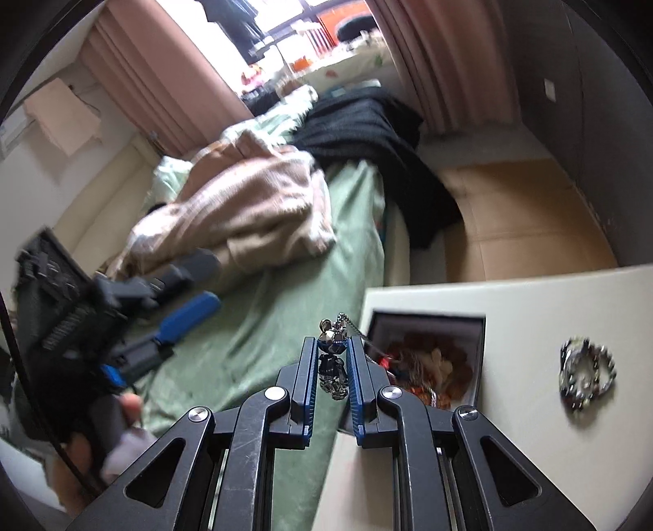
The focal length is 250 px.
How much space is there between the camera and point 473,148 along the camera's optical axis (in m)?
1.039

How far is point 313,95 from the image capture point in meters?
1.059

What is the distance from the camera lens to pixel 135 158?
1.524 m

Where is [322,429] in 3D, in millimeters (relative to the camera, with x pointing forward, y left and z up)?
(239, 8, -160)

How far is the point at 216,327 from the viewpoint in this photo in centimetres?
40.8

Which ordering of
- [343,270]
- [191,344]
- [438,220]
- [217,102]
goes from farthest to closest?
[217,102], [438,220], [191,344], [343,270]

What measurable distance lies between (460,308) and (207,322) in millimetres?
417

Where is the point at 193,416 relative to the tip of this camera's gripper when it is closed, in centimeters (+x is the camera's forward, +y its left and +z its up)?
(-7.0, 4.2, -0.4)

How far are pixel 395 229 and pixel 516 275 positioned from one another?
43.2 centimetres

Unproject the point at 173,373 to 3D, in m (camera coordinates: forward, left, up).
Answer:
(0.390, 0.299, -0.176)

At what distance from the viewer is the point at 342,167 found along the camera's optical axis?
20.77 inches

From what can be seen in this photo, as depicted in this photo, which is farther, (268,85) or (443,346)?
(268,85)

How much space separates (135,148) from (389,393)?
2.574 m

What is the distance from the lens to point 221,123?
1.406 meters

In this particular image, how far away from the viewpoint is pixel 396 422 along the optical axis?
6.7cm

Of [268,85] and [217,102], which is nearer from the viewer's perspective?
[217,102]

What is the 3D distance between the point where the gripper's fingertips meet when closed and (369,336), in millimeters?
98

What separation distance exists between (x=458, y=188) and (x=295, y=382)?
111.9cm

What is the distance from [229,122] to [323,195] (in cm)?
148.6

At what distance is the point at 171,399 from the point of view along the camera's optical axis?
1.155 feet

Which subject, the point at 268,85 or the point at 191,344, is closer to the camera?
the point at 191,344

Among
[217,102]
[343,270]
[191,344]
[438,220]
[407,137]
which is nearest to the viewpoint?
[343,270]

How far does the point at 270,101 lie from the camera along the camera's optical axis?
4.289 feet

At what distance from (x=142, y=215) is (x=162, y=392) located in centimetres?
118.7

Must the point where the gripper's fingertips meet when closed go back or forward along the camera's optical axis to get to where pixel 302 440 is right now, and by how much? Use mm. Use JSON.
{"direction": "back", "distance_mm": 65}

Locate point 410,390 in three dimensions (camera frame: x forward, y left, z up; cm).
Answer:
(20.3, -7.2, -9.8)

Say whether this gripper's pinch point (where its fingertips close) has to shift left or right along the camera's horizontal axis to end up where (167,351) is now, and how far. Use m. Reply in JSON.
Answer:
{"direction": "left", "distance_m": 0.132}
